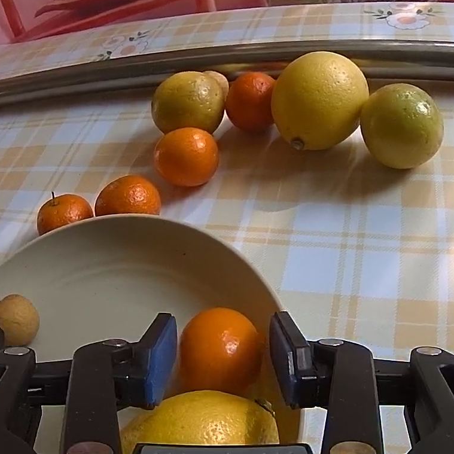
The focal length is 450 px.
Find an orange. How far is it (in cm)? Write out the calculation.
Location: (184, 154)
Edges: (153, 157), (218, 157)
Size in the image = 218 - 153 = 65 px
Physical size: about 3.8 cm
Distance = focal length * physical size / size in the image = 450 * 3.8 / 65 = 26.3 cm
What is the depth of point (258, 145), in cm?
28.0
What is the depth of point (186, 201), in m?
0.264
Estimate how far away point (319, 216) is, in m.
0.234
